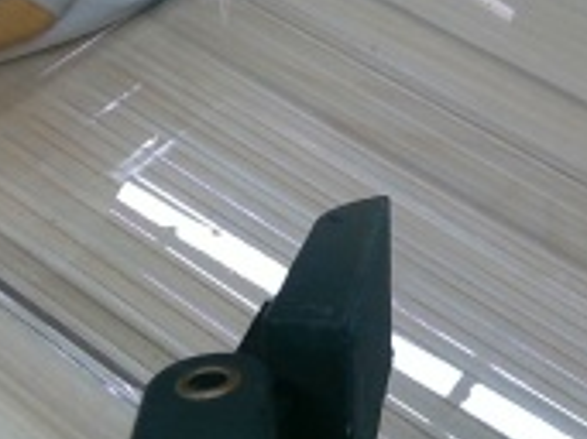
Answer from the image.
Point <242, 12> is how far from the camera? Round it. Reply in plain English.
Its depth is about 29 cm.

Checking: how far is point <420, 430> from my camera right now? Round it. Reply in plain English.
It's 19 cm away.

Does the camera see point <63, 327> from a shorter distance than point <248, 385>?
No.

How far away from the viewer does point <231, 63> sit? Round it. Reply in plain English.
I'd estimate 27 cm.

